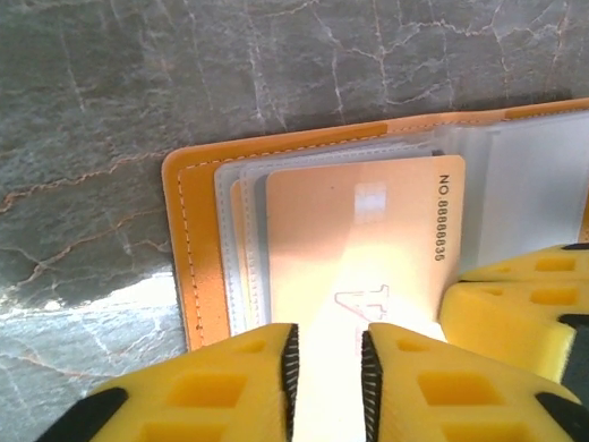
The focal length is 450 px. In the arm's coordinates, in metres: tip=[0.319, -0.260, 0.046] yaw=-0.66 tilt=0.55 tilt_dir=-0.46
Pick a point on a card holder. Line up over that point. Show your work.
Card holder: pixel (188, 245)
Where the gripper would land: (284, 290)
Offset right in the image ≈ -0.020 m
Offset up in the image ≈ 0.014 m
Image right, in the arm's axes = (cos(yaw), sin(yaw)) = (cos(-0.66), sin(-0.66)) = (0.790, -0.613)
Image up, in the arm's axes = (-sin(yaw), cos(yaw)) = (0.613, 0.790)
Move = offset right · image right + offset up · image up = -0.020 · (0.790, -0.613) + 0.014 · (0.613, 0.790) = (-0.007, 0.023) m
Goal = tip + move = (0.319, -0.260) + (-0.007, 0.023) = (0.312, -0.237) m
Distance to move = √((-0.007)² + 0.023²) = 0.024 m
Lined up before moving (within 0.02 m)? 0.024 ≥ 0.02, so no
